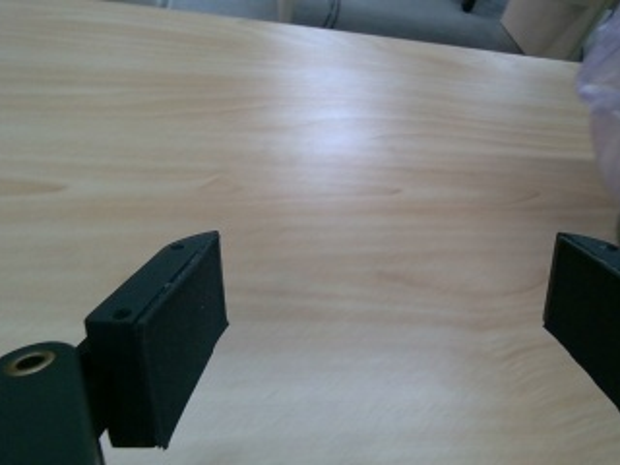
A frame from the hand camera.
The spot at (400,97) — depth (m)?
0.318

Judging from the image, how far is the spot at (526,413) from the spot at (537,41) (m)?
2.047

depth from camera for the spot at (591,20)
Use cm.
148.8

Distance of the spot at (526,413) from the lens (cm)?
17.7

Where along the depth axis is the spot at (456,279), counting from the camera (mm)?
218

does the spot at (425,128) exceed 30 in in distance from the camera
No.

